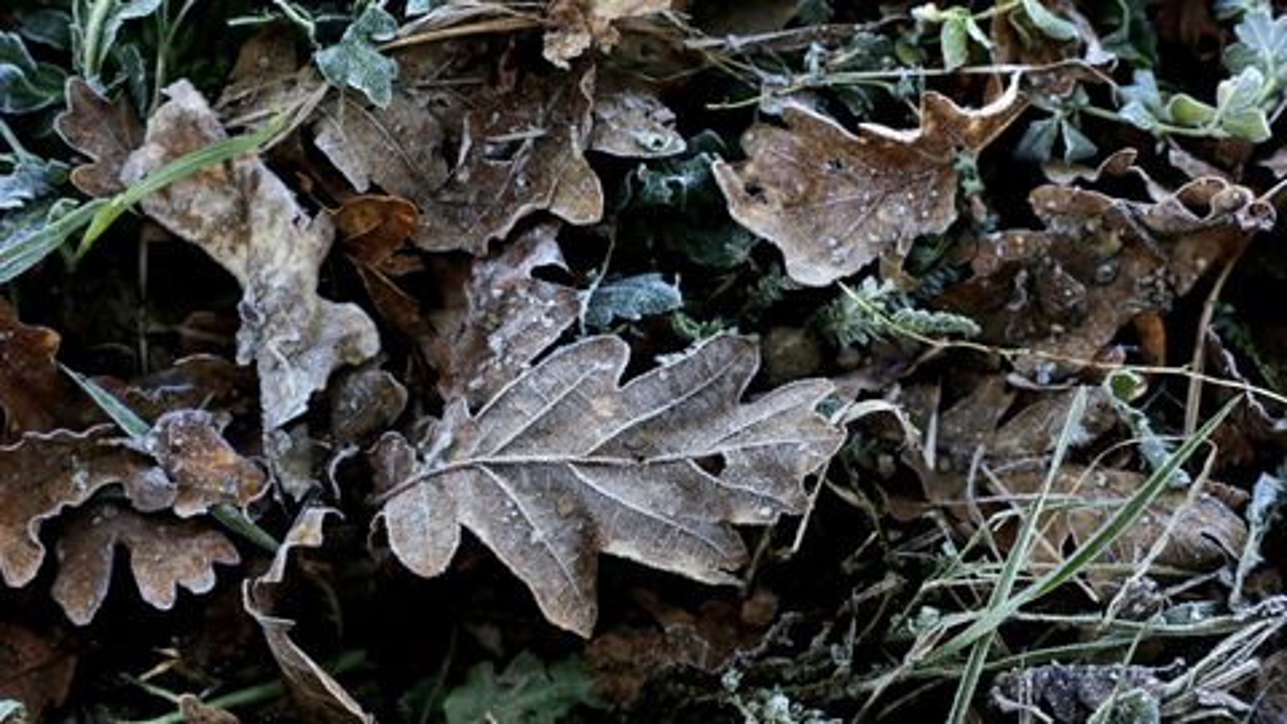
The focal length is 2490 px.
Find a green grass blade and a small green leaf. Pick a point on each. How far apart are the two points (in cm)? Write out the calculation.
Green grass blade: at (1087, 548), depth ≈ 51.4 cm
Small green leaf: at (628, 298), depth ≈ 55.2 cm
Difference across the image ≈ 10.8 cm
Depth difference = 55.2 - 51.4 = 3.8 cm
Total distance = sqrt(difference across the image^2 + depth difference^2) = sqrt(10.8^2 + 3.8^2) = 11.4 cm
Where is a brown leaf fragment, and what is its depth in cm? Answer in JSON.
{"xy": [604, 470], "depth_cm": 53.8}
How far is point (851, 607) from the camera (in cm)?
54.8
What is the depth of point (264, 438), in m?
0.548
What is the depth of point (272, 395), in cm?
54.8
